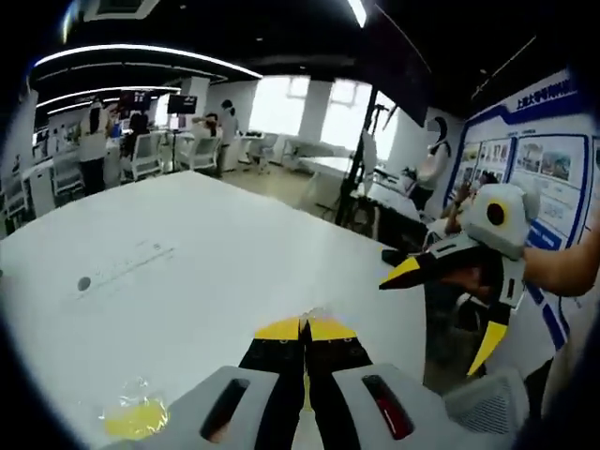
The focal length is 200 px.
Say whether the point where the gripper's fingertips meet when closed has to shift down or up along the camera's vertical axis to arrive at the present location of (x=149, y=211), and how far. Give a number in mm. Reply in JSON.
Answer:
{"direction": "up", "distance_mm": 94}

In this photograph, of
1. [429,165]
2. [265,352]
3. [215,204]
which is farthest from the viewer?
[429,165]

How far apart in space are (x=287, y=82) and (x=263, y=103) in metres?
0.902

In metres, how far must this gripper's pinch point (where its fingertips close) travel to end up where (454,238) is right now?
0.197

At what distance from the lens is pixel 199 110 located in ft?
16.587

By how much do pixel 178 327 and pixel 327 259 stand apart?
370 millimetres

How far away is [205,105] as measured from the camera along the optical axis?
5.300 meters

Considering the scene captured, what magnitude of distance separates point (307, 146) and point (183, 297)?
4858 millimetres

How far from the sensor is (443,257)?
0.564 ft

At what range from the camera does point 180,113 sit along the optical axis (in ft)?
8.377

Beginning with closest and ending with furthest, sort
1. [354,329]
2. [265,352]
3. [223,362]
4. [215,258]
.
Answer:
[265,352], [223,362], [354,329], [215,258]

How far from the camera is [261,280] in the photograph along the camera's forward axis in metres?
0.374

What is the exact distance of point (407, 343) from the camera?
0.928 ft

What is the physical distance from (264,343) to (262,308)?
10.24 inches

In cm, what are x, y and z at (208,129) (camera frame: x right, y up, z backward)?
(-128.6, 128.9, -224.6)

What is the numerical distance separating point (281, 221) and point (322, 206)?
2260mm

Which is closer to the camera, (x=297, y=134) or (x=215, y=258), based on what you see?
(x=215, y=258)

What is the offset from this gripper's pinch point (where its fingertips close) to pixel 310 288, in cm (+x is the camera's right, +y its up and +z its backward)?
(1.7, -7.6, -26.0)

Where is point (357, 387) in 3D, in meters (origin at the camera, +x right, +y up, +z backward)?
(0.016, -0.049, -0.044)

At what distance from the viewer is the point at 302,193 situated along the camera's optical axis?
3.491 m

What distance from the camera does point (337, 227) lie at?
2.214 feet

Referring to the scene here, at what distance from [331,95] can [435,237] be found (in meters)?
4.262

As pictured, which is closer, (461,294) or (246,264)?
(246,264)

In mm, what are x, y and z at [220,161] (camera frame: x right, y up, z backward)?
(-1571, 1202, -3405)

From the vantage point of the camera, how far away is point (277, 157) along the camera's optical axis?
16.451 ft

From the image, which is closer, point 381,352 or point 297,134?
point 381,352

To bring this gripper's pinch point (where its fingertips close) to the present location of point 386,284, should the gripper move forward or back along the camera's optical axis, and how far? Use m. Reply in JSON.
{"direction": "forward", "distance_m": 0.065}
